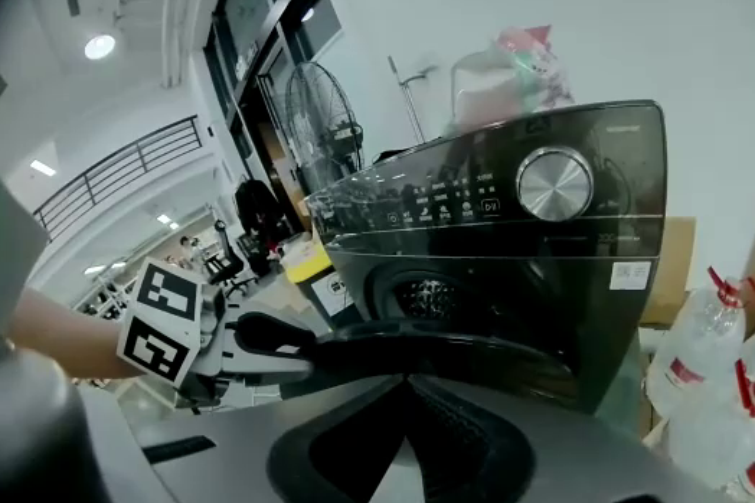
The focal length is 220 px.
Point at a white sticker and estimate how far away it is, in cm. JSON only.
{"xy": [330, 288], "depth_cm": 105.7}
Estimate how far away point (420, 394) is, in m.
0.09
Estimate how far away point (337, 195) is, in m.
0.36
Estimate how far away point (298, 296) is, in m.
2.02
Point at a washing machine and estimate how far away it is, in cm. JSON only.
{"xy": [509, 242], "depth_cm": 22.0}
